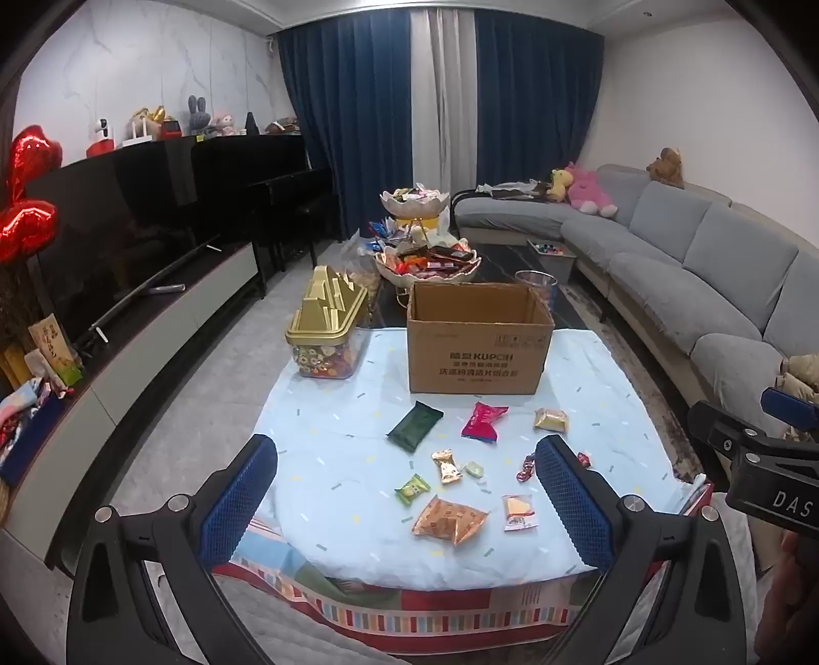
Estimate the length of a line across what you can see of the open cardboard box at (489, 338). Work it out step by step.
True span ≈ 22.8 cm
Edges: (407, 338), (551, 338)
Span in the image = 551 - 407 = 144 px
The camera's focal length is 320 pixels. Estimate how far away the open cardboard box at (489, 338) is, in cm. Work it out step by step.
Depth = focal length · true span / span in the image = 320 · 22.8 / 144 = 50.7 cm
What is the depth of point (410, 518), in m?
0.362
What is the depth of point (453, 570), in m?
0.299
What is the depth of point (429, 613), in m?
0.337
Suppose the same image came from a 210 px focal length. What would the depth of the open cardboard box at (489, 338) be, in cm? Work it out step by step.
Depth = focal length · true span / span in the image = 210 · 22.8 / 144 = 33.2 cm
